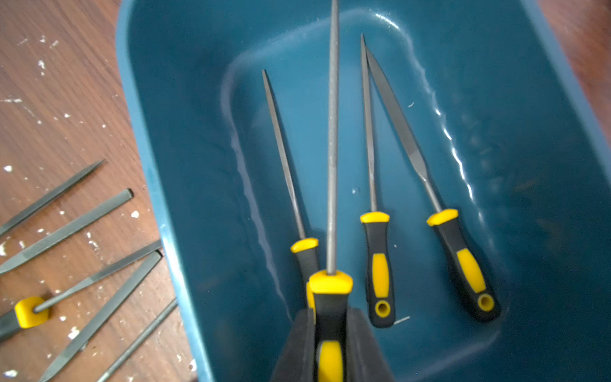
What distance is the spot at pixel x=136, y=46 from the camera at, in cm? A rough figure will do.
~10 cm
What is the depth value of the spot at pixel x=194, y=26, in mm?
~124 mm
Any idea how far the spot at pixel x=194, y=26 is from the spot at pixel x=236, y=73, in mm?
~37 mm
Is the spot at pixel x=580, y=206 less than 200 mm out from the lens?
yep
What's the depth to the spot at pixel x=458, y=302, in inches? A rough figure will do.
~5 in
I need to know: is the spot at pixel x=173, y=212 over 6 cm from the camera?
yep
